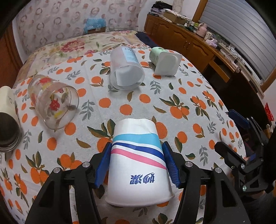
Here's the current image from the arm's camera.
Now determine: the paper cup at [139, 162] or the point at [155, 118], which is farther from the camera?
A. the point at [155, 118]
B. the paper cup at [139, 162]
A
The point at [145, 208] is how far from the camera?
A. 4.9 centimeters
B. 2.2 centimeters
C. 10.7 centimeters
C
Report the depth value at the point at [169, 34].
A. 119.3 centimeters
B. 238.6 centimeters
A
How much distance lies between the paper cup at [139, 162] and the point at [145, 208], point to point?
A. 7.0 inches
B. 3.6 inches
B
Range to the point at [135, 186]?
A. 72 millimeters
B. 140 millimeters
A
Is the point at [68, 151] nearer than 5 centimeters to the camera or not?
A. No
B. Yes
A
